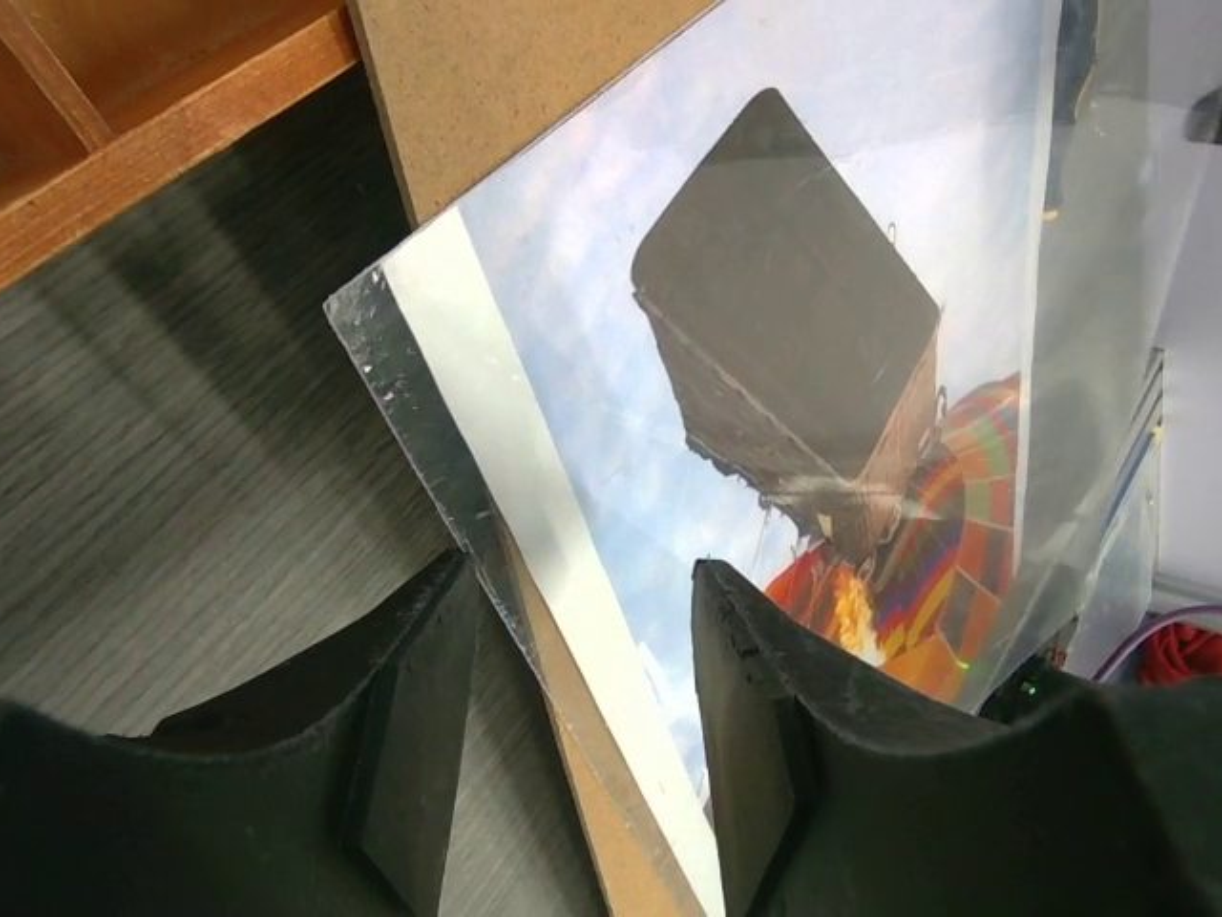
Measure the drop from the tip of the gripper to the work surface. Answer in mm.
51
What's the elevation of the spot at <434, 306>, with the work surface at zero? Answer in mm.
49
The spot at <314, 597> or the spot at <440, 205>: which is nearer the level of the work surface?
spot at <314, 597>
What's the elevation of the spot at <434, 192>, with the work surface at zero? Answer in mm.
49
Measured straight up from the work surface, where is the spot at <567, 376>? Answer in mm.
44
